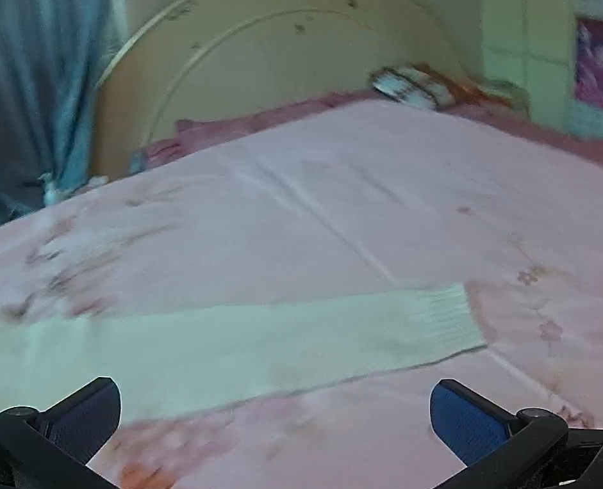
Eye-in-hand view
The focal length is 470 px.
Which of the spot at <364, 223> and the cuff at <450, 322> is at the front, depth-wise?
The cuff at <450, 322>
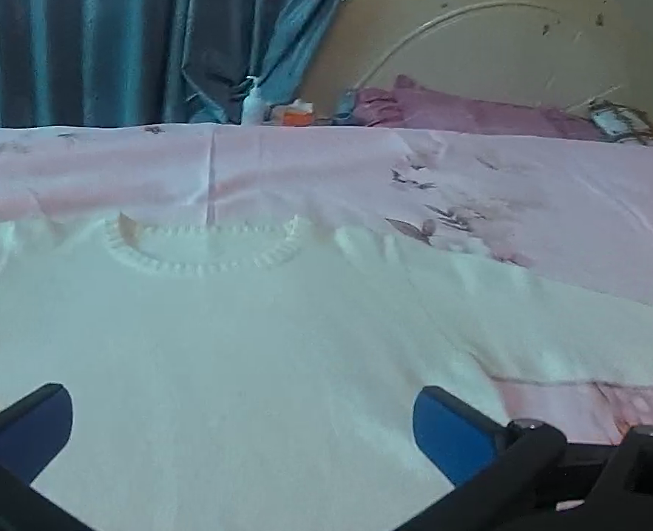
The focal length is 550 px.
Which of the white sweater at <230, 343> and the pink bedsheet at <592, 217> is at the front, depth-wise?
The white sweater
